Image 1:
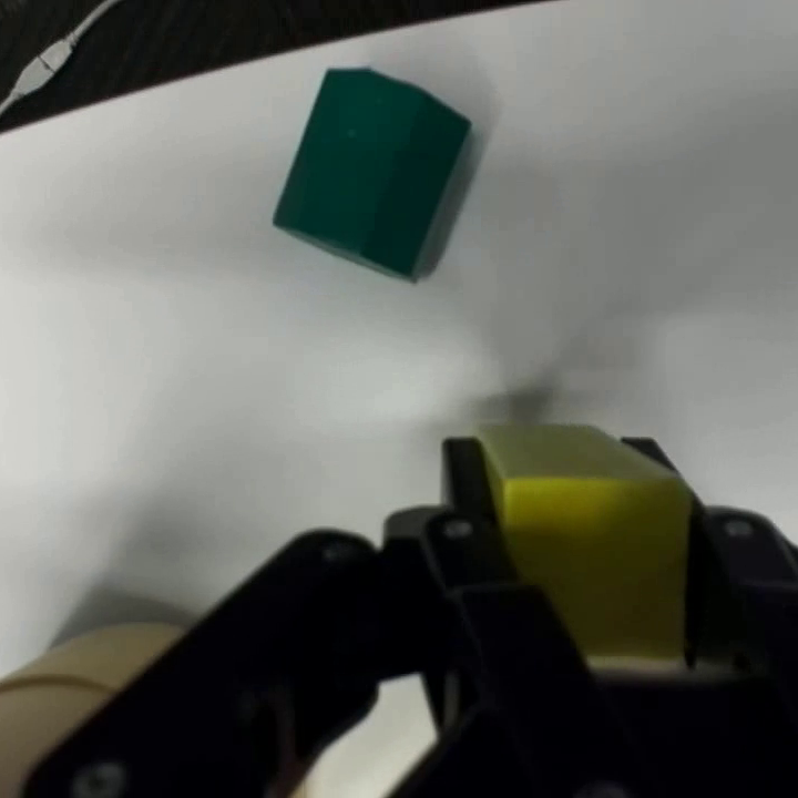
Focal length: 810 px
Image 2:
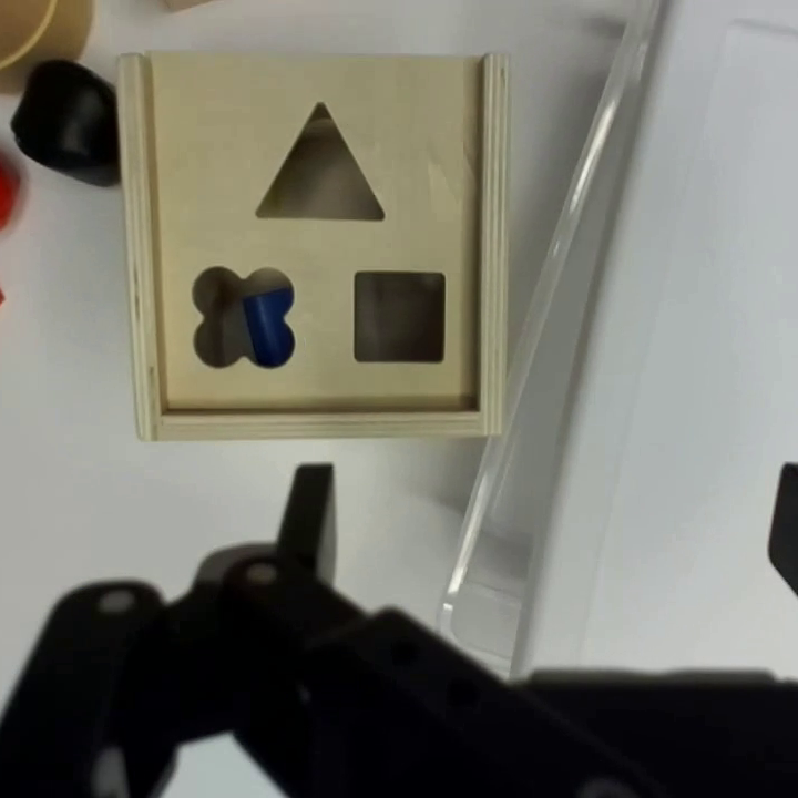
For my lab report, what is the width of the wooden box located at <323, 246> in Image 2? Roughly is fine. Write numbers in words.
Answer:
Fourteen centimetres.
